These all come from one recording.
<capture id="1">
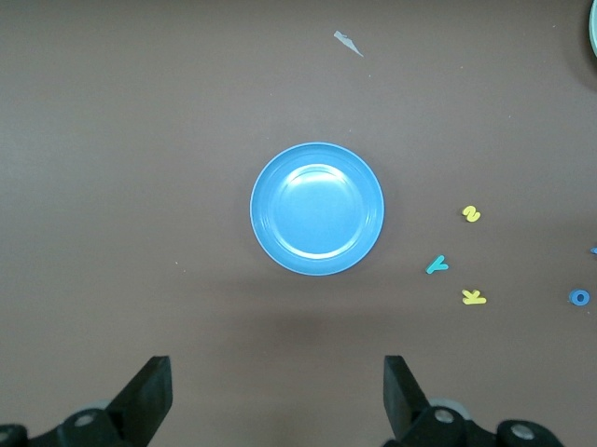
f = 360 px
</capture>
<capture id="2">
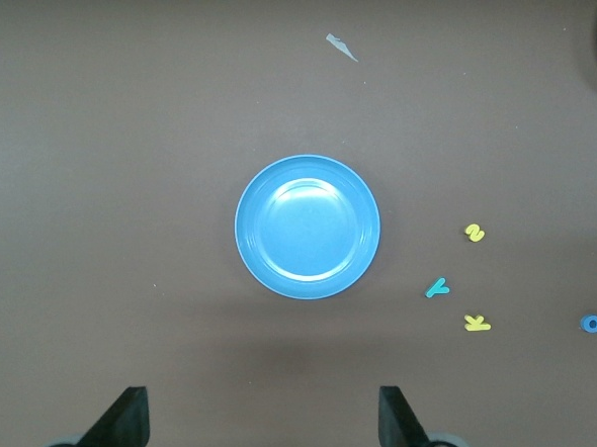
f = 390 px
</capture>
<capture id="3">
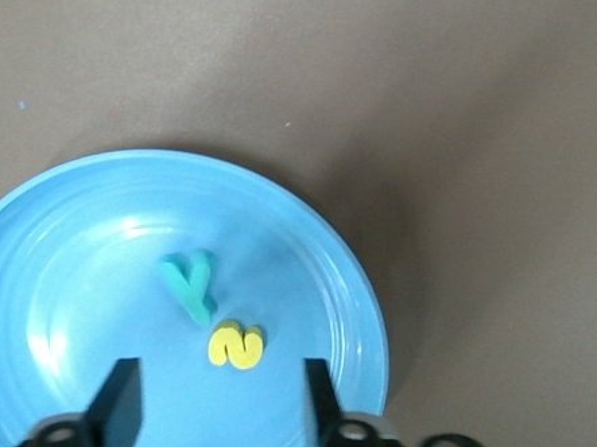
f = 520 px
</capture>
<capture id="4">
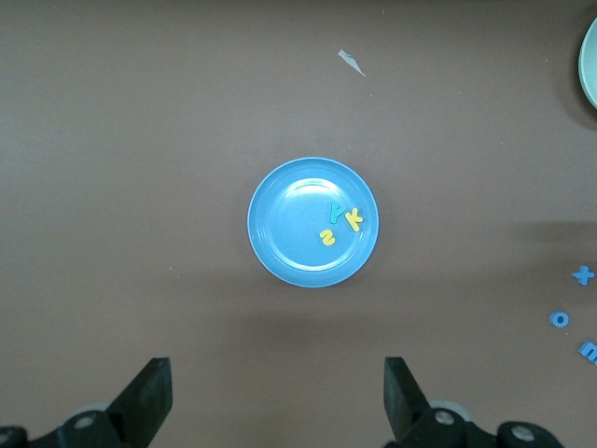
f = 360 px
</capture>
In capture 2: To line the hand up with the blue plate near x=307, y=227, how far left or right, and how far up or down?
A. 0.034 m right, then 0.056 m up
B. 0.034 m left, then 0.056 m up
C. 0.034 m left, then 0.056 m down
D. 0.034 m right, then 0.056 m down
A. 0.034 m right, then 0.056 m up
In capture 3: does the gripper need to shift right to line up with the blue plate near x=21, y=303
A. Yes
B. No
B. No
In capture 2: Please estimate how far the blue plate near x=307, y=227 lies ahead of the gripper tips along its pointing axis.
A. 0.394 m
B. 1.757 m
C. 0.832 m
A. 0.394 m
